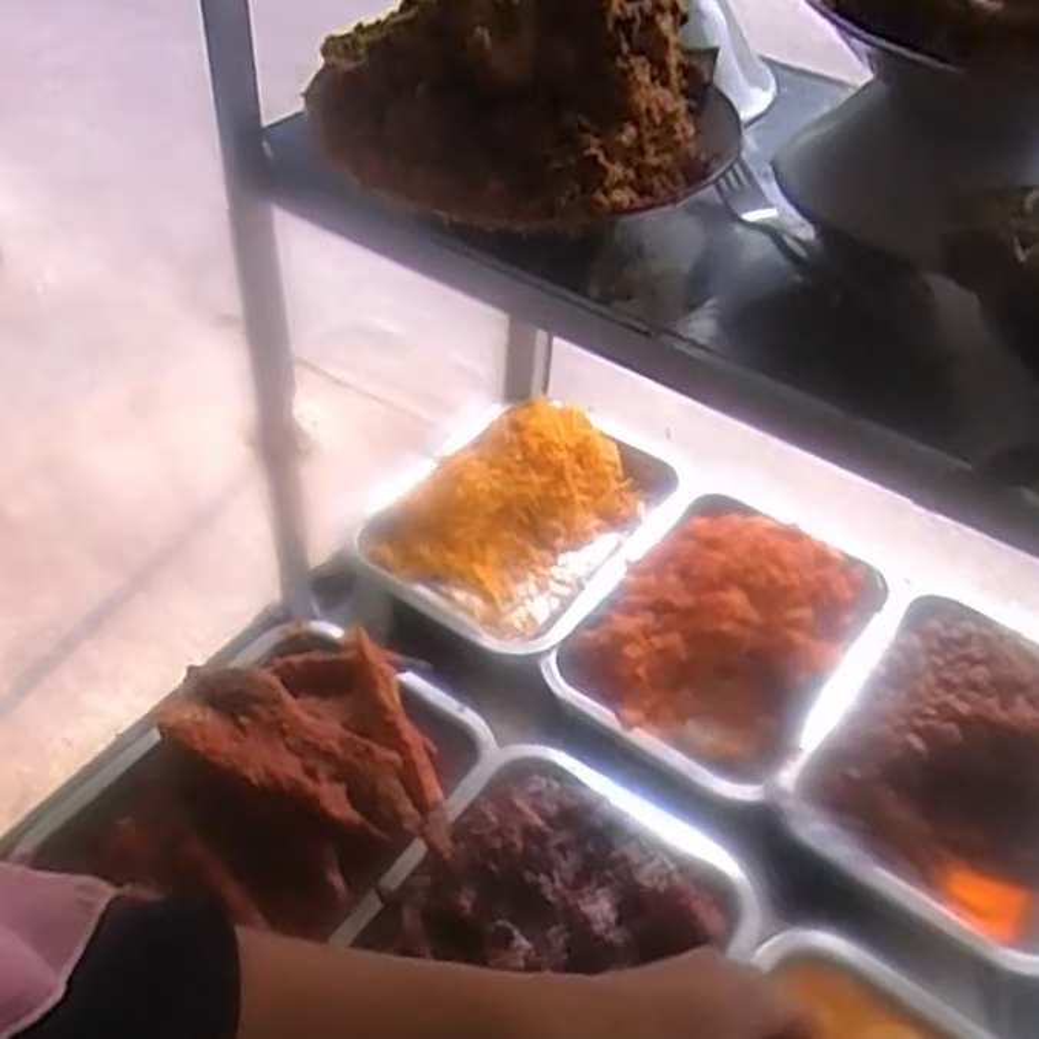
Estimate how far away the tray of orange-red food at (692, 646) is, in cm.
72.9
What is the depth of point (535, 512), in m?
0.768
